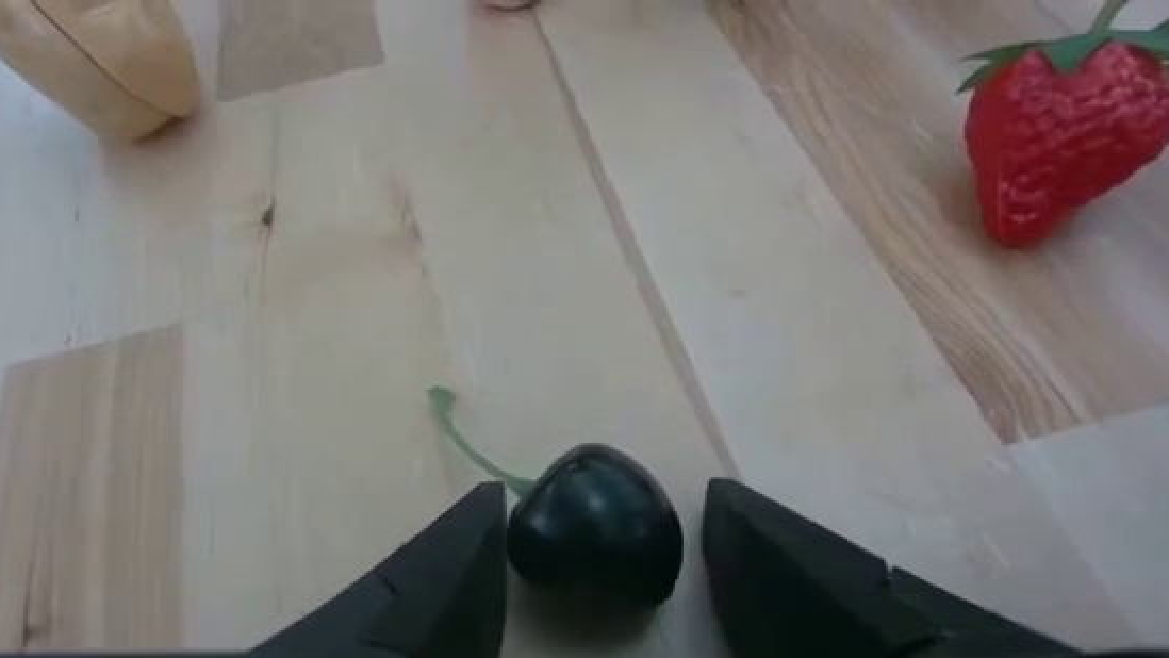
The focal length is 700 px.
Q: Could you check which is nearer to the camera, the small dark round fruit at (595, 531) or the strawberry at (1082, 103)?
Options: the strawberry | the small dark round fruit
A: the small dark round fruit
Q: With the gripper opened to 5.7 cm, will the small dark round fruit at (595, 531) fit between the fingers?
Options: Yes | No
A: Yes
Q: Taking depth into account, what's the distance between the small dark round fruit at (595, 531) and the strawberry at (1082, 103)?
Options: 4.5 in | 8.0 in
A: 4.5 in
